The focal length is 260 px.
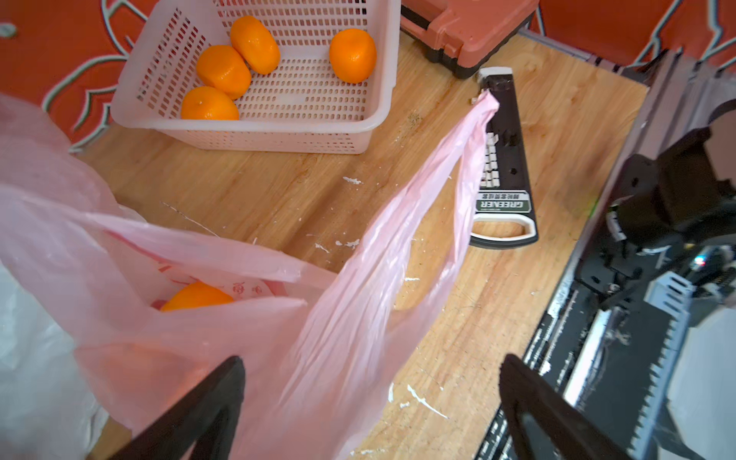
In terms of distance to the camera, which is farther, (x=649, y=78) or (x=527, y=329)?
(x=649, y=78)

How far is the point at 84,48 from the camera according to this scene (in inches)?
15.72

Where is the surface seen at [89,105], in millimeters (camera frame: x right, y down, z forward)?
(-478, -184, 433)

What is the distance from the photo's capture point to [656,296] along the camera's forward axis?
30.3 cm

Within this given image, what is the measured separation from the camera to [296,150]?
381 millimetres

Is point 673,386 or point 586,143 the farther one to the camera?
point 586,143

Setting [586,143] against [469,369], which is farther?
[586,143]

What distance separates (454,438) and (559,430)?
26.8 centimetres

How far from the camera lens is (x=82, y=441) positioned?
295 mm

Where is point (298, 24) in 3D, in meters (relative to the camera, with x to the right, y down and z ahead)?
(-0.124, -0.310, 0.431)

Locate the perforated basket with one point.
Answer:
(255, 137)

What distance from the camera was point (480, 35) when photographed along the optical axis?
38.6 cm

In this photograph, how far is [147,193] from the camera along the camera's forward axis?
1.294 feet

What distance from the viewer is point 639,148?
36.9 cm

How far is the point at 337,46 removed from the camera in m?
0.396

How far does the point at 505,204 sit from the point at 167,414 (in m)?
0.359

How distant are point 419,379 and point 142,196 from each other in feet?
1.522

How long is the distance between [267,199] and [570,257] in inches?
16.31
